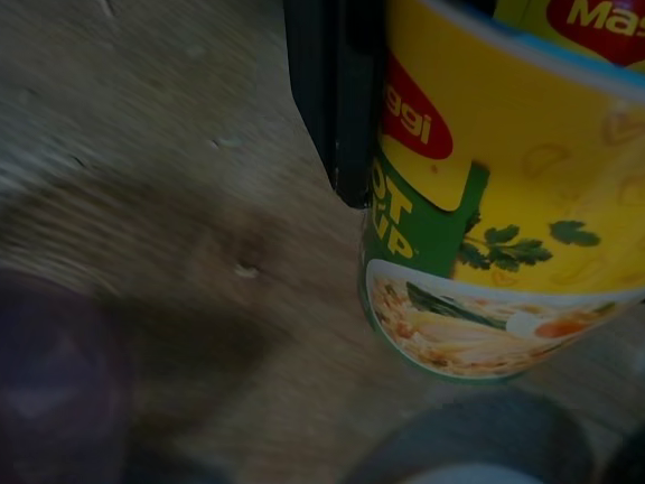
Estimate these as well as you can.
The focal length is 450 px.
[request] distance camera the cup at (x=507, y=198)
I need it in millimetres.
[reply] 63
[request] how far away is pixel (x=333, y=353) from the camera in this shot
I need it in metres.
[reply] 0.205
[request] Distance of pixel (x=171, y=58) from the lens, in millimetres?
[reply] 158
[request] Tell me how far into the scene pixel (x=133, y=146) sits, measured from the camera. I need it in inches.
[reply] 6.4
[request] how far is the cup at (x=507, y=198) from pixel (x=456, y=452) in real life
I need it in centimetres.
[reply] 21.6
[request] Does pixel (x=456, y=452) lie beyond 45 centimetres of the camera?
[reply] no
